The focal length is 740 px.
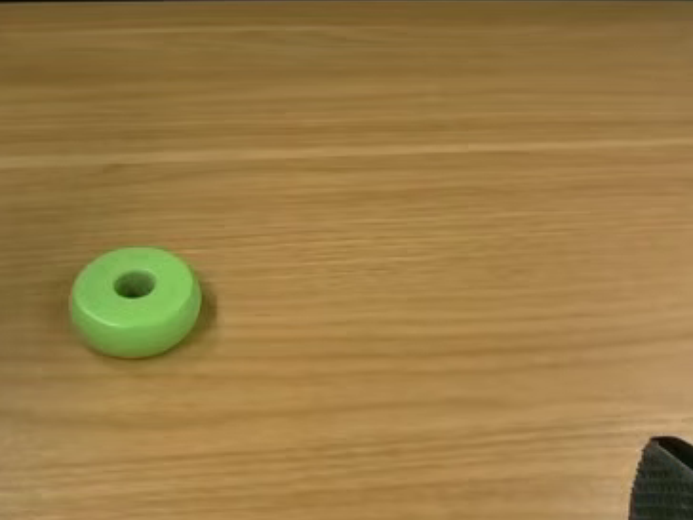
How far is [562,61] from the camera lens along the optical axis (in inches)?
21.18

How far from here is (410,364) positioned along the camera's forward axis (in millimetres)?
306

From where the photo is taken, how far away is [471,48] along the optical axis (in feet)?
1.77

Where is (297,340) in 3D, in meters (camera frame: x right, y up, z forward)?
(-0.021, -0.033, 0.310)

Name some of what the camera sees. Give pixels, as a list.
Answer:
- light green ring (136, 303)

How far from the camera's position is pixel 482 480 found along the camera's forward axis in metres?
0.27

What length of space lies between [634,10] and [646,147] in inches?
9.09

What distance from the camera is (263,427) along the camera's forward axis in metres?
0.28

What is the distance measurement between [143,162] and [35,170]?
58mm

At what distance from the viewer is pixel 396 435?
0.918 feet

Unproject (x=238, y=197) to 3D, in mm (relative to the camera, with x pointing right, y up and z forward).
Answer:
(-56, 33, 381)

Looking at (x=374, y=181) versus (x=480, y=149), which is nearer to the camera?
(x=374, y=181)

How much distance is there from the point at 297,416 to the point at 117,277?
93 millimetres

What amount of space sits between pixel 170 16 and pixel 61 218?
0.26 metres

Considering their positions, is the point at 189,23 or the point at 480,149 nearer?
the point at 480,149

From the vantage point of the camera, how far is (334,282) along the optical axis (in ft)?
1.11

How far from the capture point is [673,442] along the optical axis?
0.09 meters

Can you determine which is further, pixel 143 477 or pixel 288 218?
pixel 288 218
